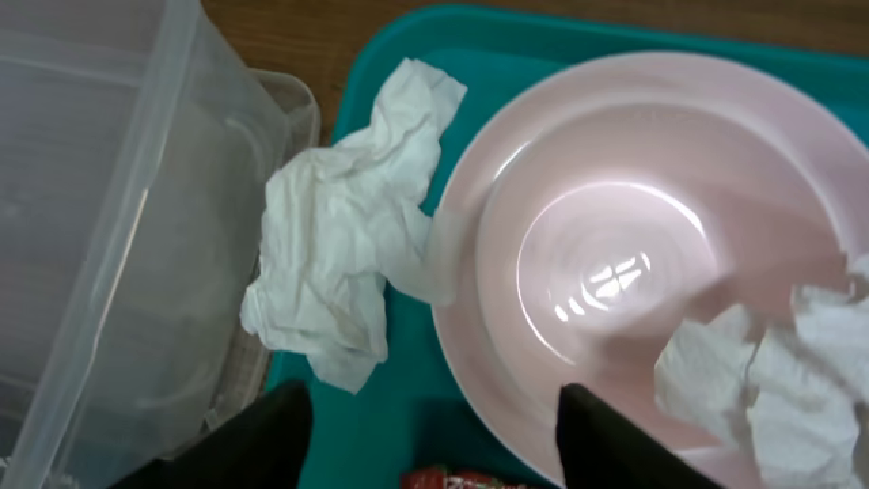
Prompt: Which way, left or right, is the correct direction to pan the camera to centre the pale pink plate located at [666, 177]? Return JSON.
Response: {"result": "right"}

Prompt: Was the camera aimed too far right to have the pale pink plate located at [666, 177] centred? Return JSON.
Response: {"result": "no"}

